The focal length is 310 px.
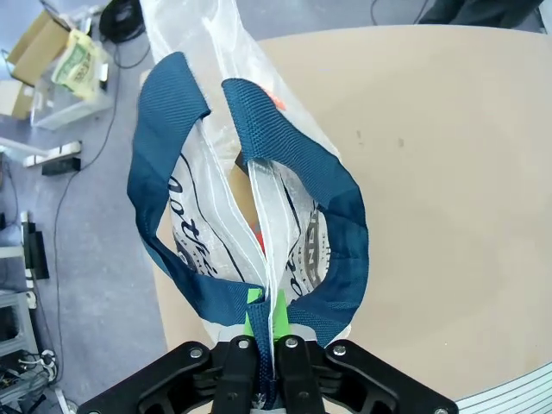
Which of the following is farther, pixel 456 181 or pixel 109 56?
pixel 109 56

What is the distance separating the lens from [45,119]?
50.36 inches

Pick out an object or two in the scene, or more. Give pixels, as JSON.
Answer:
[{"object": "navy straps", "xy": [285, 155]}]

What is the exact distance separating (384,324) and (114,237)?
4.016ft

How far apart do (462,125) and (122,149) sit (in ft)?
4.349

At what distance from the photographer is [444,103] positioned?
1.272 feet

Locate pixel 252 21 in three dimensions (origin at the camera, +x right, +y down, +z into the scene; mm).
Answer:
(-75, -861, 1219)

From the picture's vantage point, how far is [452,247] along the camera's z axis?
391 mm

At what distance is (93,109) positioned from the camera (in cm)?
137.0

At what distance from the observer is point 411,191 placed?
39.6cm

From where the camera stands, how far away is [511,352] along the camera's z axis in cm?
37.8

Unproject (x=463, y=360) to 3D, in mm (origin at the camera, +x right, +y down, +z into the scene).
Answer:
(307, 231, 389)

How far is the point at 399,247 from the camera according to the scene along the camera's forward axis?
0.398 m

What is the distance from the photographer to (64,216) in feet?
4.304

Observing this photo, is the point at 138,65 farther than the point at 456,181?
Yes

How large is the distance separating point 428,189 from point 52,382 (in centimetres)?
192.5

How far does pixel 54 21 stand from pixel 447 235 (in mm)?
1725
